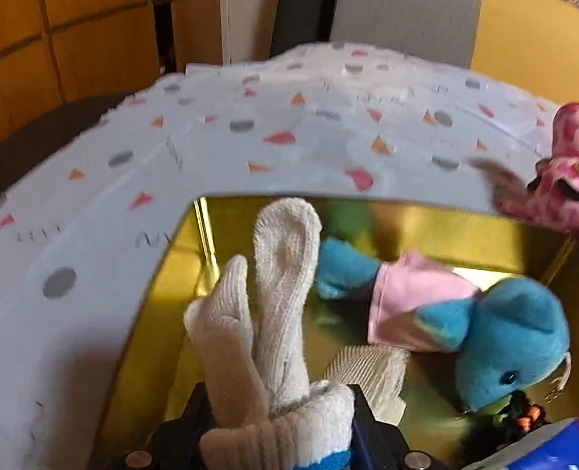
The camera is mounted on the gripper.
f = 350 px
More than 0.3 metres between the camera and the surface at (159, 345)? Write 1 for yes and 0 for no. 0
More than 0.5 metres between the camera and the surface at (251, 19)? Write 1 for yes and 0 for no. 1
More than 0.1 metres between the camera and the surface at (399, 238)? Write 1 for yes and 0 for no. 1
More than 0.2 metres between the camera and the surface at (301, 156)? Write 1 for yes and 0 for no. 1
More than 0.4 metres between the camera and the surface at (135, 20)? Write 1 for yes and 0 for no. 1
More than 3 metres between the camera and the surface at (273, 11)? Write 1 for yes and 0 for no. 0
